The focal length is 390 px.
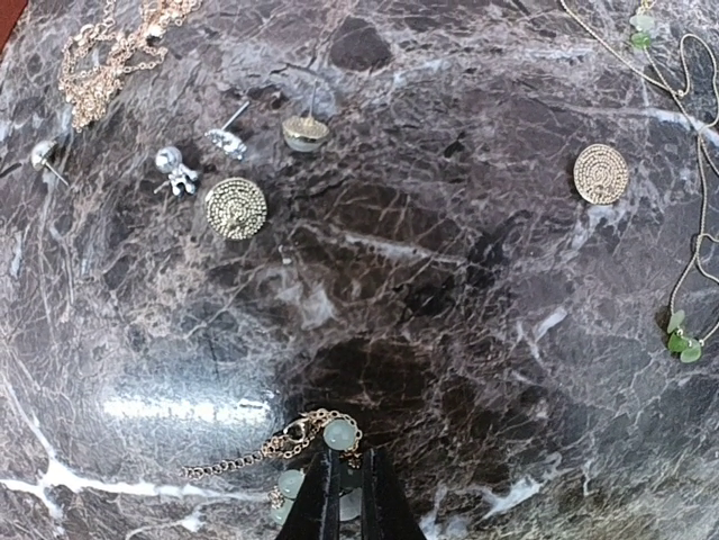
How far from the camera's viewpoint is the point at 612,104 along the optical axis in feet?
0.281

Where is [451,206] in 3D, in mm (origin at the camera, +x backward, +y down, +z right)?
(-91, -16, 25)

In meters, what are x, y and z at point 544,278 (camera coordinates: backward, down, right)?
(-0.091, 0.002, 0.051)

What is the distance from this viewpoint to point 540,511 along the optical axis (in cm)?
9.6

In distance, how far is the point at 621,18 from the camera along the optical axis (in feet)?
0.272

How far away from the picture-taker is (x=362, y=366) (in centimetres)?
9.5

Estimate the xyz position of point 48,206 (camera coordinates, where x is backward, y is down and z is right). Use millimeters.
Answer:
(-97, -21, -97)

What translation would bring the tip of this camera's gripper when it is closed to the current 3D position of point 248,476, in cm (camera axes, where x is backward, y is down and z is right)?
(-0.6, 0.8, -3.0)

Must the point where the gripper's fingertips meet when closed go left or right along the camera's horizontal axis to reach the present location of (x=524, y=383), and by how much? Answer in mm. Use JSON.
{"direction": "right", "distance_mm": 47}

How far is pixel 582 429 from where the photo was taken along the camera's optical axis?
9.3 cm

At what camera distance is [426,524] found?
98 millimetres

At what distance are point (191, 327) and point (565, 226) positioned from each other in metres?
0.103

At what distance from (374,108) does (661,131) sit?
8.9 cm

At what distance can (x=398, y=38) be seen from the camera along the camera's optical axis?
0.289ft

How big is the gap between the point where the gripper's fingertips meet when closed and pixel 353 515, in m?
0.019

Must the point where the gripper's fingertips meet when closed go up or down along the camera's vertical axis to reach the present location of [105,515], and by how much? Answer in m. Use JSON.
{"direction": "down", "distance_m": 0.041}

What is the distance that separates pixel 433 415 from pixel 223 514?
0.074 m

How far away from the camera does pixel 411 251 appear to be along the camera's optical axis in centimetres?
9.2

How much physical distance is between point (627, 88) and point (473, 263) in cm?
7.4

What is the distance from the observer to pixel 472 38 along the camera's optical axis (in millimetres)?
87

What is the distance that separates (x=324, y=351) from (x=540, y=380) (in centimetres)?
5.9

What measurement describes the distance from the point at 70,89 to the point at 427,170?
115 millimetres
